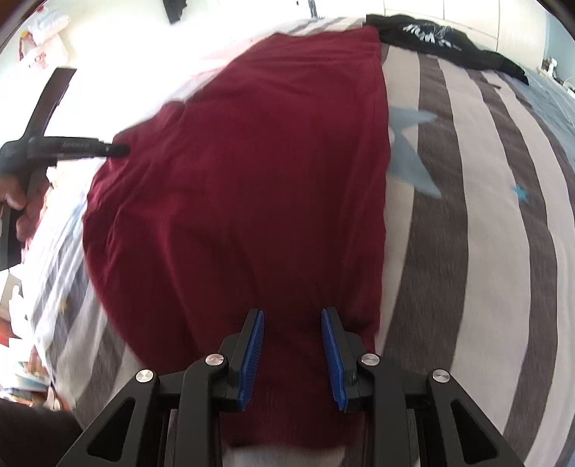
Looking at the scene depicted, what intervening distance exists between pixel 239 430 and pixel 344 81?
339 millimetres

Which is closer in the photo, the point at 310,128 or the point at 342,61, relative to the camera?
the point at 310,128

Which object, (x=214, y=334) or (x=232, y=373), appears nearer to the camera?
(x=232, y=373)

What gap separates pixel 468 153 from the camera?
5.78 inches

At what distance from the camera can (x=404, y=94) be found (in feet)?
0.692

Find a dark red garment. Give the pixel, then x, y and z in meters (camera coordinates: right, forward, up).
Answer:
[253,161], at (-0.028, 0.185, 0.059)

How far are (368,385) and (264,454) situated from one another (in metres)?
0.078

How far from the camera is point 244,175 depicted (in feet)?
0.586

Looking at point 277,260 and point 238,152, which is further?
point 238,152

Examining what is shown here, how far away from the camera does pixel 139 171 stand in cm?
21.9

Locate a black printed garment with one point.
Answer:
(437, 38)

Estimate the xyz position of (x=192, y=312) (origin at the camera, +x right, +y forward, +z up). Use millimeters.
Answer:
(-59, 132, -48)

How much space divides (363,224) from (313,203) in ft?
0.120

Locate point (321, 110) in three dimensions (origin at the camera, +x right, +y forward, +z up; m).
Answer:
(0.032, 0.208, 0.121)

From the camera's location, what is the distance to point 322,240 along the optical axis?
0.141 meters

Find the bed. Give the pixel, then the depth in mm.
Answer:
[483, 218], 114 mm

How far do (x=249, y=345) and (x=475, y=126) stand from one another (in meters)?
0.272

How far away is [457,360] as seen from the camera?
79mm

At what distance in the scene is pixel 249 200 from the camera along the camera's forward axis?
166mm

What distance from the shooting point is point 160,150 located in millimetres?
231
